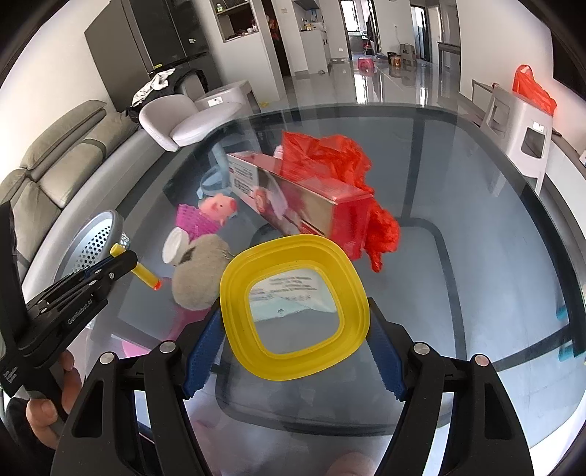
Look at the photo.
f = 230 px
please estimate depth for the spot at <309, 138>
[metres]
0.210 metres
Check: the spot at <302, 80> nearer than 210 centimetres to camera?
no
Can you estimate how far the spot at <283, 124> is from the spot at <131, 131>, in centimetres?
125.8 centimetres
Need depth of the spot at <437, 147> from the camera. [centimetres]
32.8 centimetres
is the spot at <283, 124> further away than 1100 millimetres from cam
no
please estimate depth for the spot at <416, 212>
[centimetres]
24.1 centimetres
